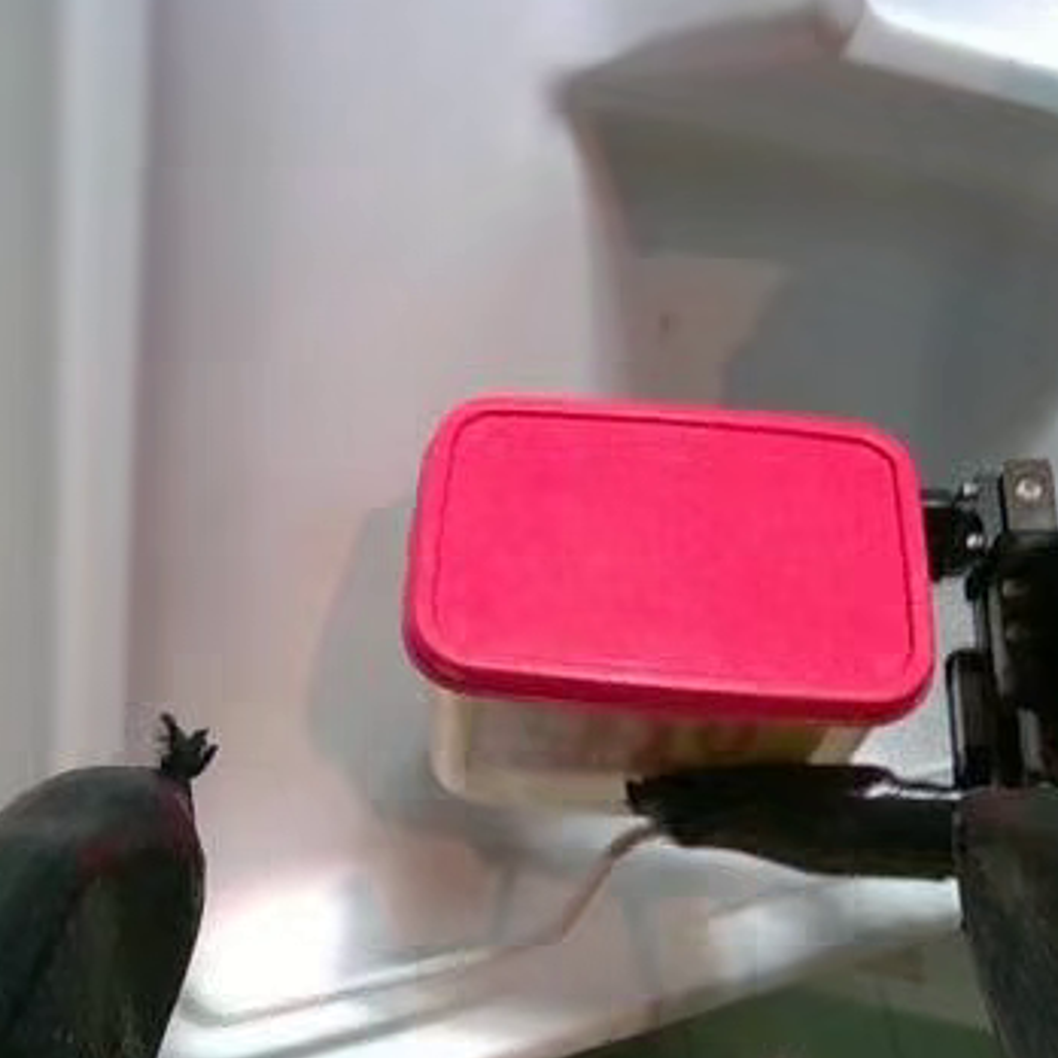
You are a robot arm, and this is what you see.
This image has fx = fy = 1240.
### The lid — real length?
I'd put the lid at 9.4 cm.

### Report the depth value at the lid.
Somewhere near 22.8 cm.

